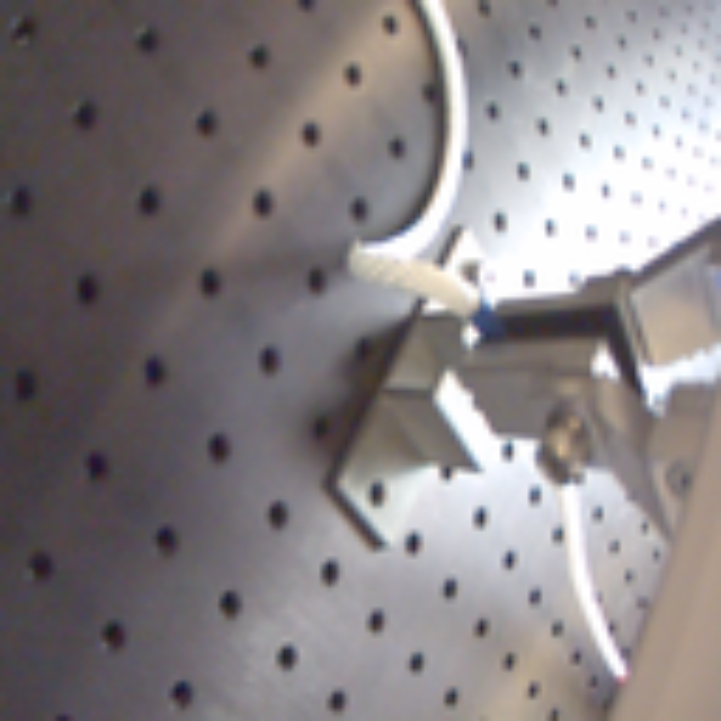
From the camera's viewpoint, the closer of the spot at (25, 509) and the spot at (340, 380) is the spot at (25, 509).
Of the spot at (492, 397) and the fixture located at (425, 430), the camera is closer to the spot at (492, 397).
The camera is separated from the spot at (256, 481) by 166mm.
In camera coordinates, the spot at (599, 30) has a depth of 274mm.
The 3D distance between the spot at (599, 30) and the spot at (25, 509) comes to 297mm.
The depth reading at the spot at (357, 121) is 185mm.
